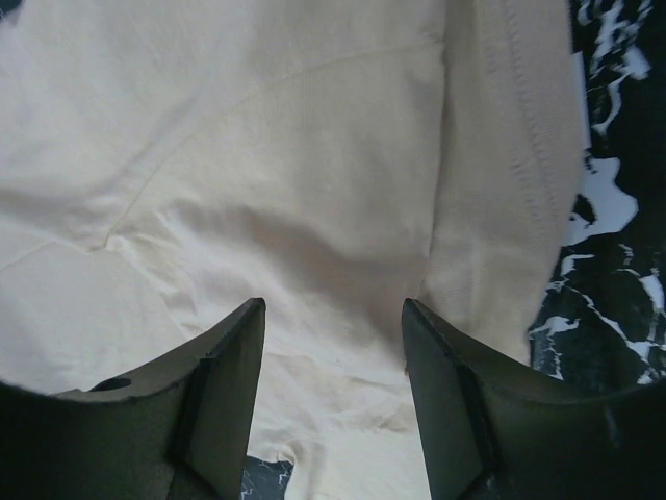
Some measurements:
Depth of point [105, 209] from the viewer (centimeters)? Number only. 24.1
Point [490, 197] closer than point [87, 149]? (Y/N) Y
Tell me how far into the scene point [372, 249] sits, measured from the camera. Answer in centimeters. Number only. 19.4
